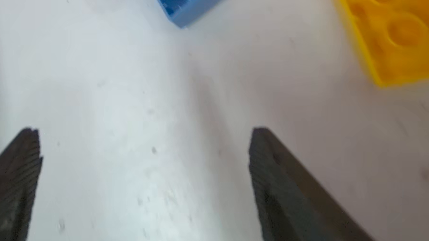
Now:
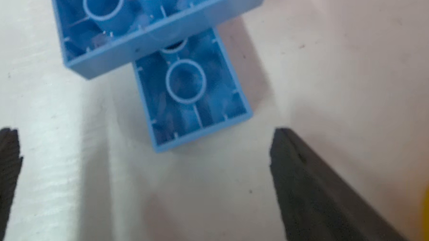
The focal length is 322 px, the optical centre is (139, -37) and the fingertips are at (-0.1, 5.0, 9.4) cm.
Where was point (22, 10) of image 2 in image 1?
out of view
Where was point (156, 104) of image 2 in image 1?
out of view
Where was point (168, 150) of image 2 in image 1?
[184, 25]
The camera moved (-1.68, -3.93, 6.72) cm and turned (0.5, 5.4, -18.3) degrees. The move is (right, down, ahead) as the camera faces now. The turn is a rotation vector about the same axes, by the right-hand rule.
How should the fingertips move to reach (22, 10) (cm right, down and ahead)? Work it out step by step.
In image 1: out of view, so can't triangulate
Estimated depth: about 15.6 cm
Right of the camera: about -5.7 cm
Down from the camera: about 2.1 cm
From the fingertips = (right, down, depth) - fingertips = (-5.7, 2.1, 15.6) - (-0.1, 5.0, 9.4) = (-5.6, -2.9, 6.2) cm
Between the fingers? no
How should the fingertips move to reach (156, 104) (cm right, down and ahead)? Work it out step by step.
In image 1: out of view, so can't triangulate
Estimated depth: about 10.8 cm
Right of the camera: about 0.6 cm
Down from the camera: about 4.4 cm
From the fingertips = (right, down, depth) - fingertips = (0.6, 4.4, 10.8) - (-0.1, 5.0, 9.4) = (0.7, -0.6, 1.4) cm
Between the fingers? maybe
